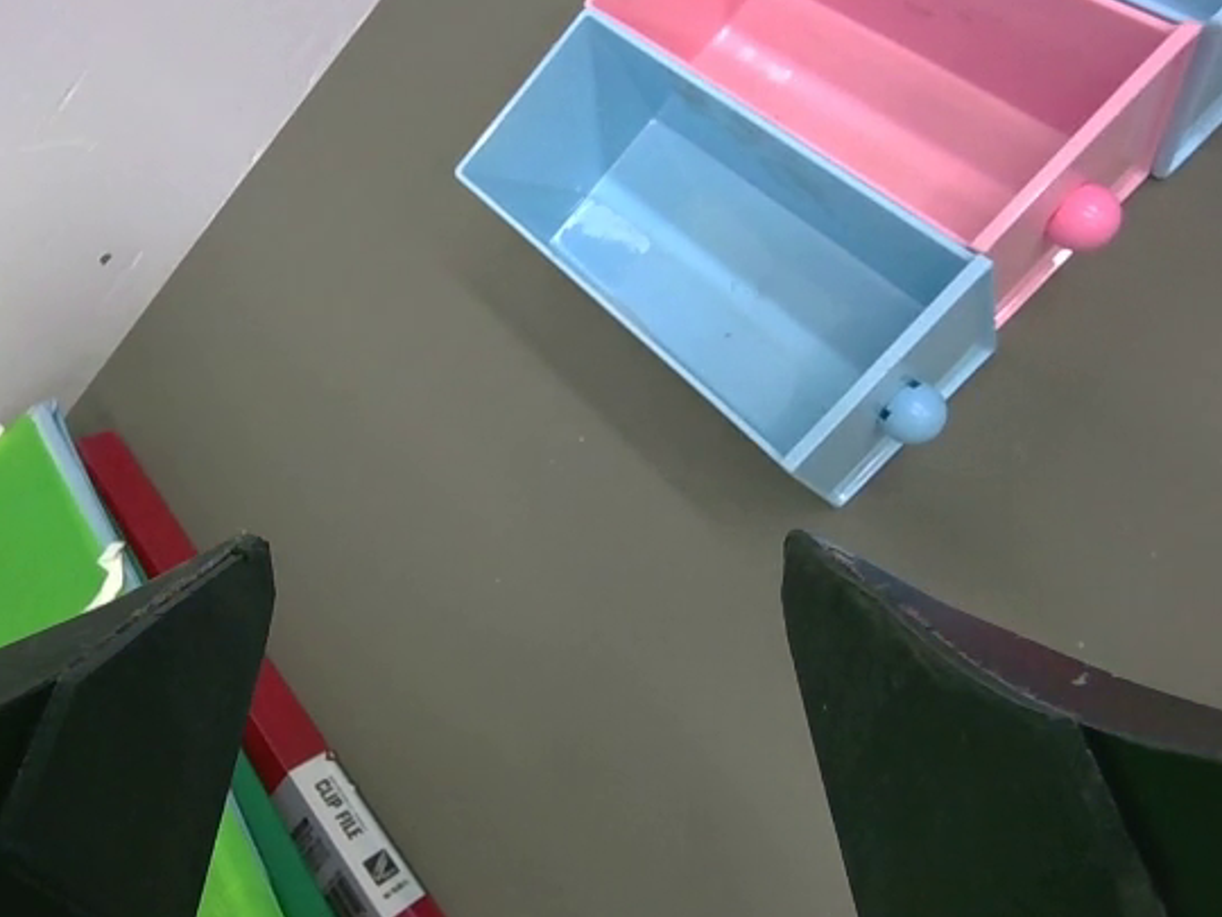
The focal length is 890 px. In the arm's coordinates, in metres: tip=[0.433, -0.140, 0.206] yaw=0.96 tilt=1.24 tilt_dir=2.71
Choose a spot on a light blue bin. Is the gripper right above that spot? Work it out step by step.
Light blue bin: pixel (818, 315)
Where the gripper would land: (778, 651)
Error right in the image: about 0.026 m
Error up in the image: about 0.118 m
Image right, in the arm's axes = (cos(yaw), sin(yaw)) = (cos(0.96), sin(0.96)) = (0.574, 0.819)
Image up, in the arm's axes = (-sin(yaw), cos(yaw)) = (-0.819, 0.574)
Move = error right * image right + error up * image up = 0.026 * (0.574, 0.819) + 0.118 * (-0.819, 0.574) = (-0.082, 0.089) m
New position = tip + move = (0.433, -0.140) + (-0.082, 0.089) = (0.351, -0.051) m
Length of the move = sqrt((-0.082)^2 + 0.089^2) = 0.121 m
Lined up (within 0.02 m)? 0.121 >= 0.02, so no
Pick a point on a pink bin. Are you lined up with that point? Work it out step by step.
Pink bin: pixel (985, 89)
Where the gripper would land: (778, 651)
Error right in the image: about 0.092 m
Error up in the image: about 0.190 m
Image right, in the arm's axes = (cos(yaw), sin(yaw)) = (cos(0.96), sin(0.96)) = (0.574, 0.819)
Image up, in the arm's axes = (-sin(yaw), cos(yaw)) = (-0.819, 0.574)
Move = error right * image right + error up * image up = 0.092 * (0.574, 0.819) + 0.190 * (-0.819, 0.574) = (-0.103, 0.184) m
New position = tip + move = (0.433, -0.140) + (-0.103, 0.184) = (0.330, 0.044) m
Length of the move = sqrt((-0.103)^2 + 0.184^2) = 0.211 m
Lined up (within 0.02 m)? 0.211 >= 0.02, so no
